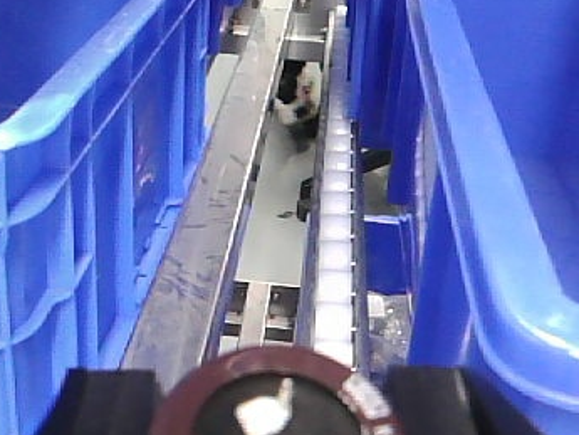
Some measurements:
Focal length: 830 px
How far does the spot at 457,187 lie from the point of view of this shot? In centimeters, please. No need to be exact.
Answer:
24 centimeters
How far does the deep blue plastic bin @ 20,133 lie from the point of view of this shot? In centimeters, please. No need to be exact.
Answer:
24 centimeters
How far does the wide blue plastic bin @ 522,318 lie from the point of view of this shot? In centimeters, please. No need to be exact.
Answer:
18 centimeters
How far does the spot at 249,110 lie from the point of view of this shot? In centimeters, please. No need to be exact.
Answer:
67 centimeters
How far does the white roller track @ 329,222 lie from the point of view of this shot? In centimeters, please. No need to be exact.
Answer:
58 centimeters
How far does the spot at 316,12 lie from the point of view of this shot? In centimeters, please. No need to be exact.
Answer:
114 centimeters
